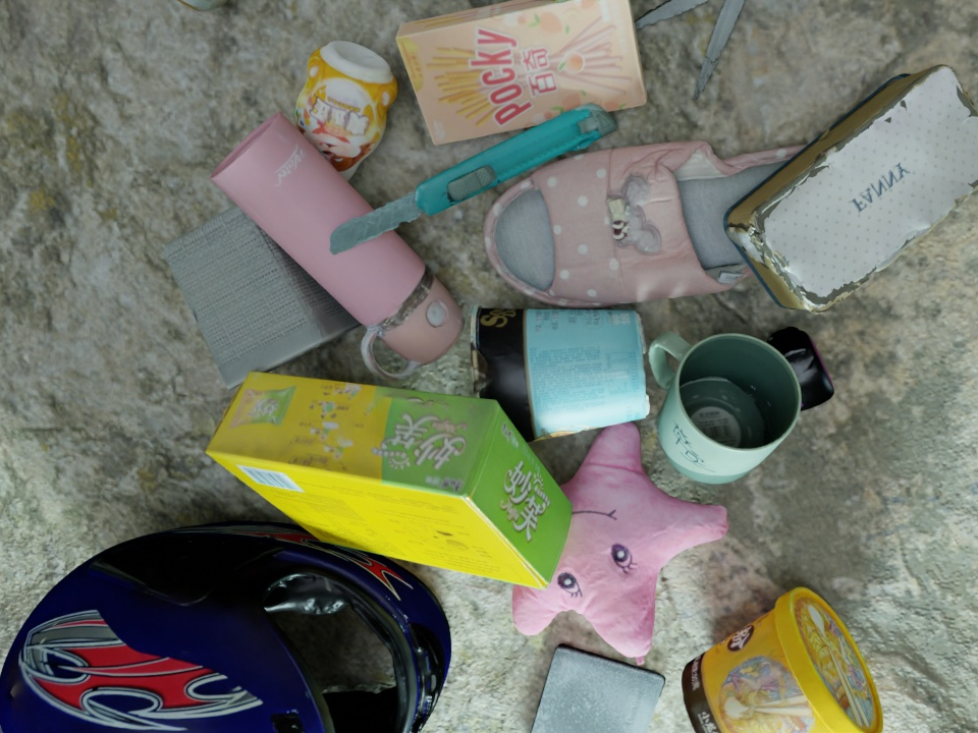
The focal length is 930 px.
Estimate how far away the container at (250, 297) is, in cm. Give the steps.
Opposite edges: (224, 210), (298, 357)
Real span ≈ 12.2 cm
Span in the image = √((298 − 224)² + (357 − 210)²) = 165 px
Distance = focal length × real span ÷ span in the image = 930 × 12.2 ÷ 165 = 68.8 cm
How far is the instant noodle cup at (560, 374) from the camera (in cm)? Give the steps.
Opposite edges: (475, 376), (646, 377)
Real span ≈ 12.4 cm
Span in the image = √((646 − 475)² + (377 − 376)²) = 171 px
Distance = focal length × real span ÷ span in the image = 930 × 12.4 ÷ 171 = 67.4 cm
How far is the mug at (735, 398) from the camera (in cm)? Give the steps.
Opposite edges: (661, 407), (802, 407)
Real span ≈ 10.0 cm
Span in the image = 802 − 661 = 141 px
Distance = focal length × real span ÷ span in the image = 930 × 10.0 ÷ 141 = 66.0 cm
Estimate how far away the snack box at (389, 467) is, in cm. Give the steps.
Opposite edges: (213, 435), (572, 511)
Real span ≈ 25.8 cm
Span in the image = √((572 − 213)² + (511 − 435)²) = 367 px
Distance = focal length × real span ÷ span in the image = 930 × 25.8 ÷ 367 = 65.4 cm
